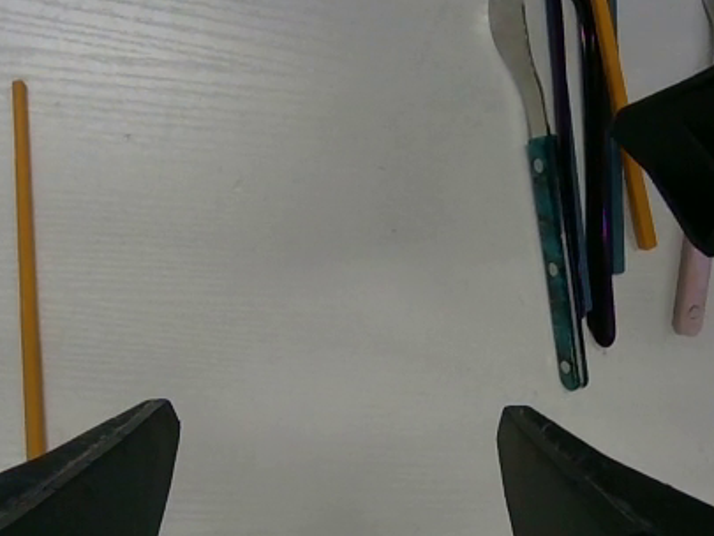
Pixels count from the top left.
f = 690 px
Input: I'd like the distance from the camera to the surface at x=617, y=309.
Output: Measured from the camera, the surface at x=617, y=309 is 32.1 centimetres away.
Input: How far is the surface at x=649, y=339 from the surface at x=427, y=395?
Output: Going straight from the surface at x=649, y=339 to the surface at x=427, y=395 covers 11.4 centimetres.
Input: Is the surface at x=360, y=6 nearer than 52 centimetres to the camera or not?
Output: yes
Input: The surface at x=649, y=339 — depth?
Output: The depth of the surface at x=649, y=339 is 32.5 centimetres.
